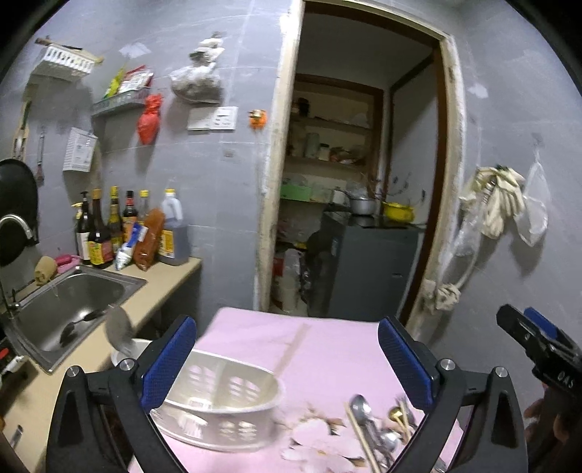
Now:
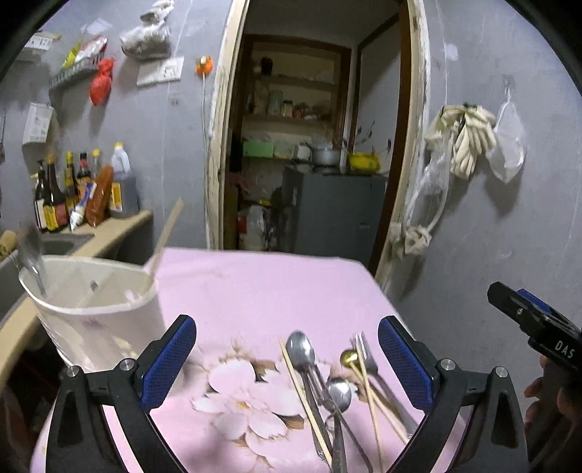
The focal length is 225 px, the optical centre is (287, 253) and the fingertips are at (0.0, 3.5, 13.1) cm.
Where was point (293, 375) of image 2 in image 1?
[356, 428]
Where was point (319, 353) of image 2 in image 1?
[374, 411]
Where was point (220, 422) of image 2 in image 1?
[305, 467]
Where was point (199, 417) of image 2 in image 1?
[287, 464]
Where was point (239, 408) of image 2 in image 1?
[318, 455]
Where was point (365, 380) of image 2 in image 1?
[406, 430]
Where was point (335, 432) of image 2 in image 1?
[387, 467]
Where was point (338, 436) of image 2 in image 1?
[388, 469]
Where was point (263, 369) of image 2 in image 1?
[334, 425]
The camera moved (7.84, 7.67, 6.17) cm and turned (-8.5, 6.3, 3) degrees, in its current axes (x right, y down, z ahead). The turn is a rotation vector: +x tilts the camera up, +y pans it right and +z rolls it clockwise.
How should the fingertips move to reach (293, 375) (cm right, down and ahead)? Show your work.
In image 1: (356, 428)
Lens distortion: too large to triangulate
Depth by eye: about 23.0 cm
Right of the camera: about 0.7 cm
Down from the camera: about 13.9 cm
Offset = (right, down, depth) - fingertips = (0.7, 13.9, 23.0) - (0.0, 3.5, 13.1) = (0.7, 10.4, 9.9) cm
Would the fingertips close on that exact spot? no
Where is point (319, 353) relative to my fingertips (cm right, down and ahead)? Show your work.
In image 1: (374, 411)
Lens distortion: too large to triangulate
Depth by eye: about 26.6 cm
Right of the camera: about 4.1 cm
Down from the camera: about 12.8 cm
Offset = (right, down, depth) - fingertips = (4.1, 12.8, 26.6) - (0.0, 3.5, 13.1) = (4.1, 9.3, 13.5) cm
Would the fingertips close on that exact spot? no
